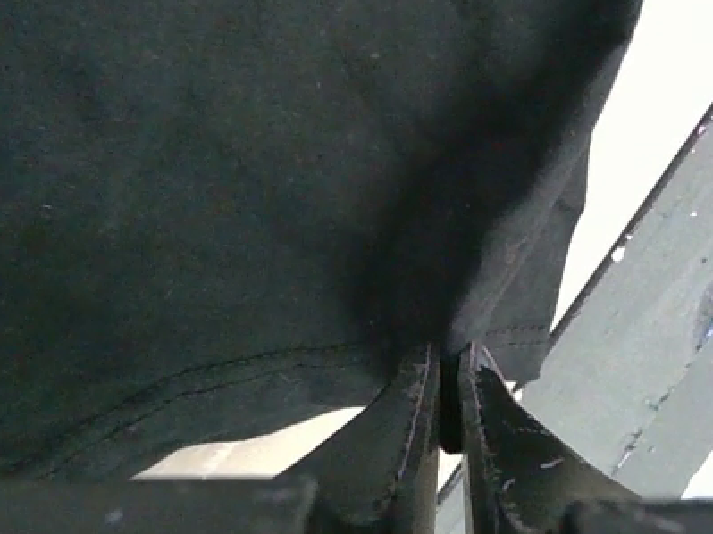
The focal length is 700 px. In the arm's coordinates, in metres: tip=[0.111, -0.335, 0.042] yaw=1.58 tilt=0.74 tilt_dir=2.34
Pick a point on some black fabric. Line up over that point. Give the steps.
Black fabric: at (229, 118)
Spot straight below the gripper: (416, 338)
Offset right in the picture ≈ -0.034 m
Offset up in the picture ≈ 0.052 m
Picture right, in the arm's axes = (cos(yaw), sin(yaw)) = (cos(1.58), sin(1.58)) = (-0.009, 1.000)
Picture up, in the arm's axes = (-sin(yaw), cos(yaw)) = (-1.000, -0.009)
Move = offset right · picture right + offset up · picture up = -0.034 · (-0.009, 1.000) + 0.052 · (-1.000, -0.009) = (-0.052, -0.034) m
Target = tip + move = (0.111, -0.335) + (-0.052, -0.034) = (0.059, -0.369) m
Distance to move = √((-0.052)² + (-0.034)²) = 0.062 m
Lined up before moving (within 0.02 m)? 0.062 ≥ 0.02, so no
